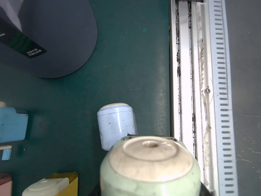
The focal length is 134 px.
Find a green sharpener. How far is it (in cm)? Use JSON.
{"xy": [150, 180], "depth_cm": 5.8}
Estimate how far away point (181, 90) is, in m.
0.293
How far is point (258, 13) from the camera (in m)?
0.317
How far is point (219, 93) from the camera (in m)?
0.291
